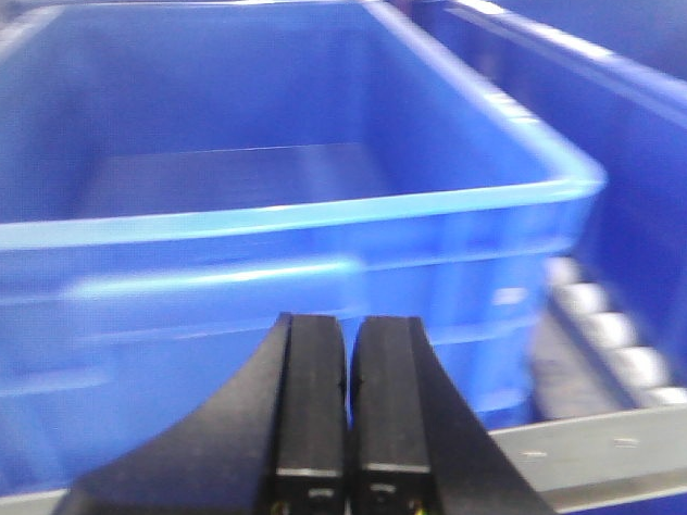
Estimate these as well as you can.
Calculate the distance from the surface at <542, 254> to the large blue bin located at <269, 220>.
12.9 centimeters.
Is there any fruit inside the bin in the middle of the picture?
No, there is no fruit to be seen in it.
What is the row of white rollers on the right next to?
The white rollers are next to a blue bin.
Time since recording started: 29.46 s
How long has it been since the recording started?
29.46 seconds
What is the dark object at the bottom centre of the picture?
It is a pair of black gripper fingers.
